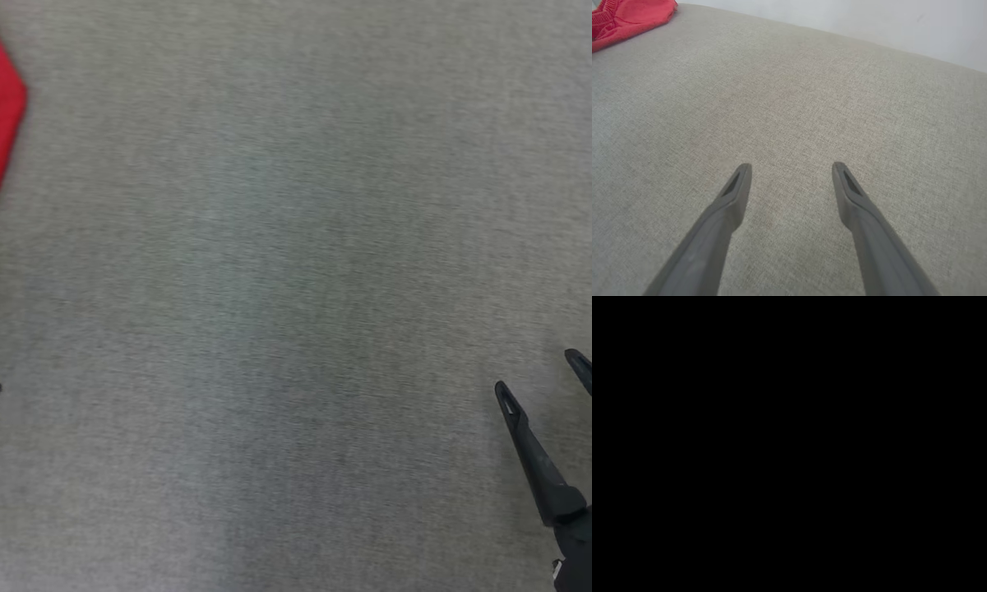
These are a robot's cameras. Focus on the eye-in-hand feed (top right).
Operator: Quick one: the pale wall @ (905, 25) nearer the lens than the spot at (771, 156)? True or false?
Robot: false
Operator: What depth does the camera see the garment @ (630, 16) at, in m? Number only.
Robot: 0.352
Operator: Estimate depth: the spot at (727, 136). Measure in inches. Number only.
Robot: 6.9
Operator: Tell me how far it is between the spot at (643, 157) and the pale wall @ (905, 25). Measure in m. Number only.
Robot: 0.478
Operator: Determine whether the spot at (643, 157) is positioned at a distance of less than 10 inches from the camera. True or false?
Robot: true
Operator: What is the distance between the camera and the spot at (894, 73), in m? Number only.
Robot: 0.222
